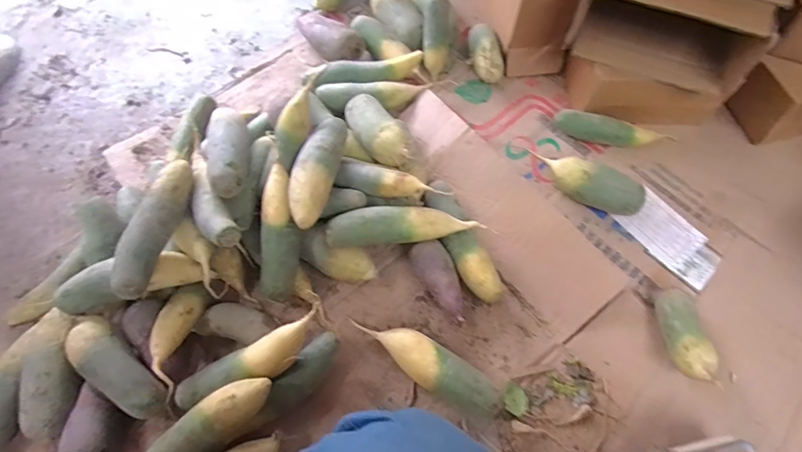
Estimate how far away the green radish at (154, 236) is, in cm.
62.2
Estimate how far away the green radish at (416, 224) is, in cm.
68.2
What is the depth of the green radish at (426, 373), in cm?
65.8
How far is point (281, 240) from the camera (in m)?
0.642
